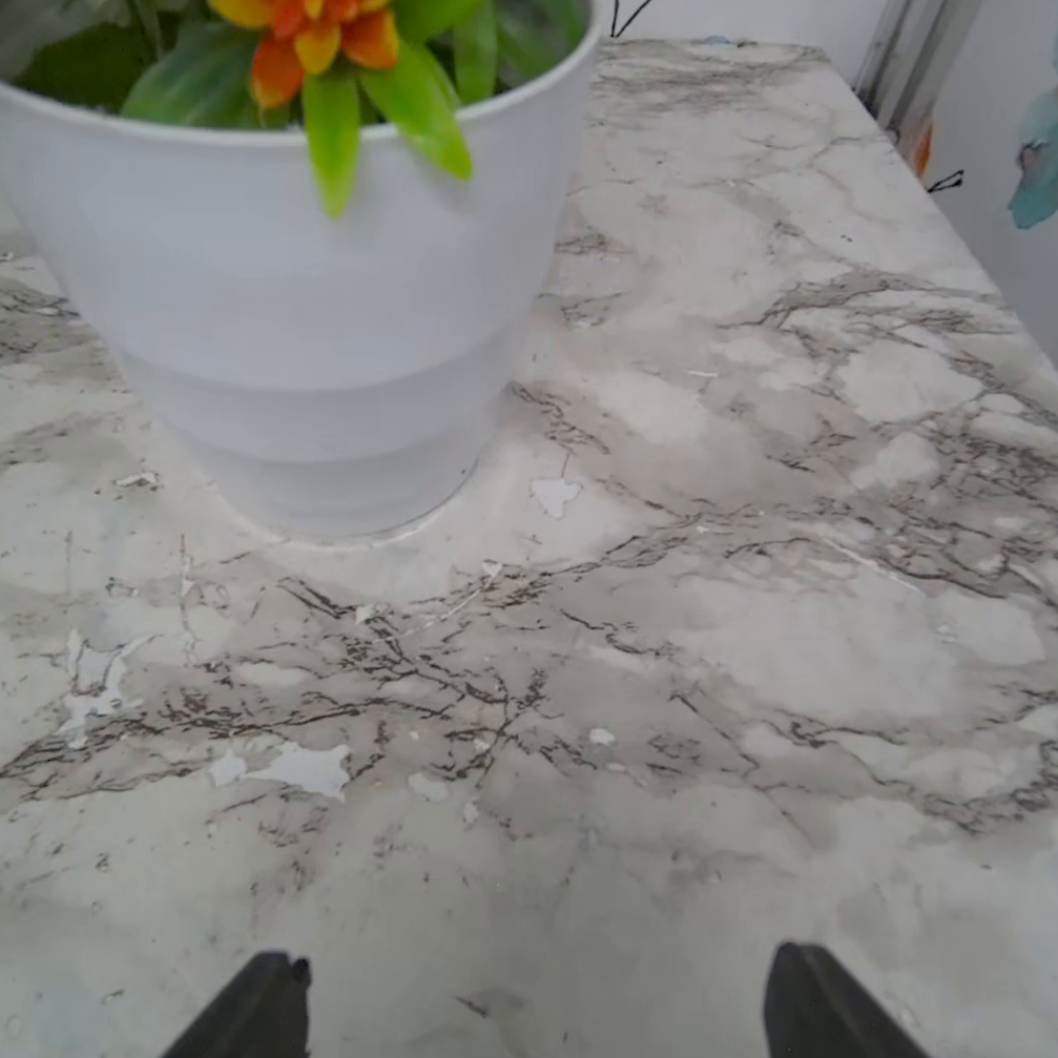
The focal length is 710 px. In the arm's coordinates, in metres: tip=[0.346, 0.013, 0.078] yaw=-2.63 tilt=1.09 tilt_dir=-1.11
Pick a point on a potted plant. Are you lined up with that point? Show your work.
Potted plant: at (279, 153)
Spot straight below the gripper: (492, 1044)
Error right in the image ≈ -0.044 m
Error up in the image ≈ 0.098 m
Image right, in the arm's axes = (cos(yaw), sin(yaw)) = (cos(-2.63), sin(-2.63)) = (-0.872, -0.490)
Image up, in the arm's axes = (-sin(yaw), cos(yaw)) = (0.490, -0.872)
Move = error right × image right + error up × image up = -0.044 × (-0.872, -0.490) + 0.098 × (0.490, -0.872) = (0.086, -0.064) m
Target = tip + move = (0.346, 0.013) + (0.086, -0.064) = (0.432, -0.051) m
Length of the move = √(0.086² + (-0.064)²) = 0.107 m
Lined up (within 0.02 m)? 0.107 ≥ 0.02, so no
